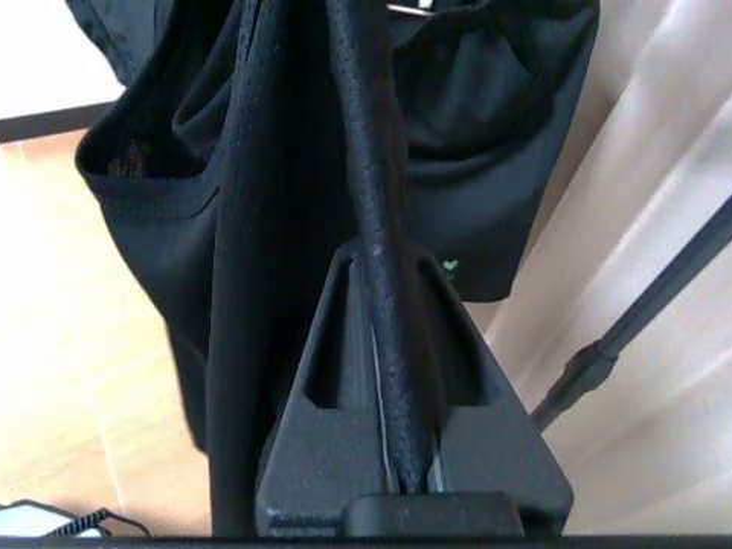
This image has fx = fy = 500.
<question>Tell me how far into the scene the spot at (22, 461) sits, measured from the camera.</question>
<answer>About 98.1 cm</answer>
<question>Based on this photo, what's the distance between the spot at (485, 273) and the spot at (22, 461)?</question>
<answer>About 101.1 cm</answer>
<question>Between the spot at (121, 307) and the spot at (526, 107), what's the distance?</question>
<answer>About 112.4 cm</answer>
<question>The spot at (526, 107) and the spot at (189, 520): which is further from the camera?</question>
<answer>The spot at (189, 520)</answer>
